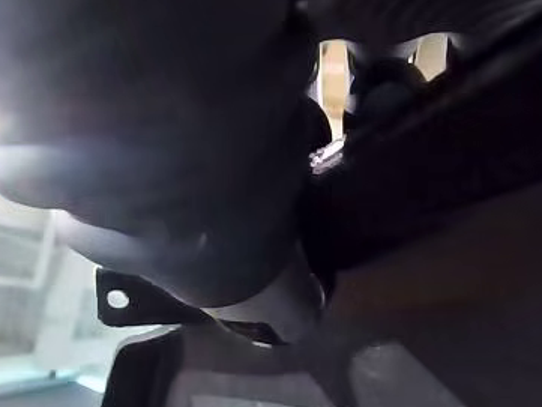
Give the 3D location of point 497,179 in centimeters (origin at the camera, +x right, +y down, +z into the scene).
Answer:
(3.6, -0.4, 7.3)

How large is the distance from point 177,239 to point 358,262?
47 mm

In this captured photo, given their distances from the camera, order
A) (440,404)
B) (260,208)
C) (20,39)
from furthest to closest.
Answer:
1. (440,404)
2. (260,208)
3. (20,39)

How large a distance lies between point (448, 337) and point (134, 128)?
78 millimetres

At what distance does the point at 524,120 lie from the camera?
6.6 cm

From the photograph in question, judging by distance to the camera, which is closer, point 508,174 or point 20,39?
point 20,39

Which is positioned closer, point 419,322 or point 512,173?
point 512,173

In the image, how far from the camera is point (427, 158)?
7.4 cm

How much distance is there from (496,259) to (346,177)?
0.115 ft

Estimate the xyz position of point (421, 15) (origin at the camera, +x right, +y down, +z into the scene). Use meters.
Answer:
(0.021, -0.026, 0.068)

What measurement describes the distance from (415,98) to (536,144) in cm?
1.9

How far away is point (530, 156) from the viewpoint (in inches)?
2.72

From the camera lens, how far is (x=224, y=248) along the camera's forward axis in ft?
0.225

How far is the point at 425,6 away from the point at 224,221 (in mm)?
41

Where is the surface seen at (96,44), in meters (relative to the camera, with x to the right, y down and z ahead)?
(-0.017, -0.015, 0.048)

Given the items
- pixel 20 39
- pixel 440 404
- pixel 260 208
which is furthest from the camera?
pixel 440 404

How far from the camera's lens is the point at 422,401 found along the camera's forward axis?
0.316 feet

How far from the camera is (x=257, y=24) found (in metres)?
0.052

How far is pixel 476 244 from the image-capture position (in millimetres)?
88

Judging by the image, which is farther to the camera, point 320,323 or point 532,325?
point 320,323

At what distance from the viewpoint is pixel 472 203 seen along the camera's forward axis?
0.079 m

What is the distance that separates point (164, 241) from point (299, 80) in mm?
28

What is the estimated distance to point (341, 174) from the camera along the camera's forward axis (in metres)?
0.082
